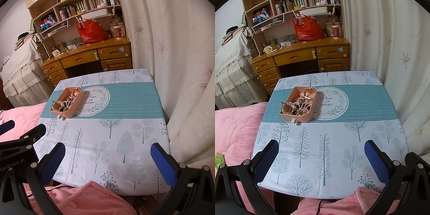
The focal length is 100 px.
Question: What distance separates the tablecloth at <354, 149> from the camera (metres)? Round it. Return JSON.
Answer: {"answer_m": 0.33}

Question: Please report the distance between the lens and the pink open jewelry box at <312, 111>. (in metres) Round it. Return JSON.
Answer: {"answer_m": 0.42}

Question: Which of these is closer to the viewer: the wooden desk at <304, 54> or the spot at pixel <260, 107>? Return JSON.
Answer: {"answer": "spot at pixel <260, 107>"}

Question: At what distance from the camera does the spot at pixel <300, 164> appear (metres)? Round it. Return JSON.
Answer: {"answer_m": 0.31}

